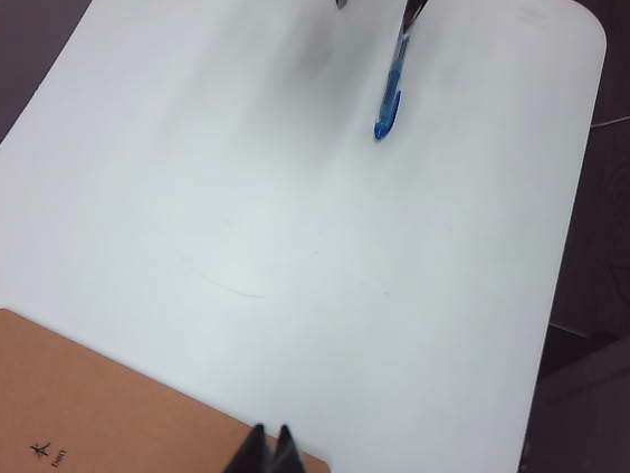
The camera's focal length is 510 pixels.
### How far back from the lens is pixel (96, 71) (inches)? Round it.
17

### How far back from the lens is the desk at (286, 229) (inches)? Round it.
15

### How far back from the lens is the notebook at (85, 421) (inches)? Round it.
13

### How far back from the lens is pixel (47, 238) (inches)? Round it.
15

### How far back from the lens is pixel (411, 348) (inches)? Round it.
14

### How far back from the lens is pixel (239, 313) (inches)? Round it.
14

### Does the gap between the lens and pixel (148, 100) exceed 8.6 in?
yes

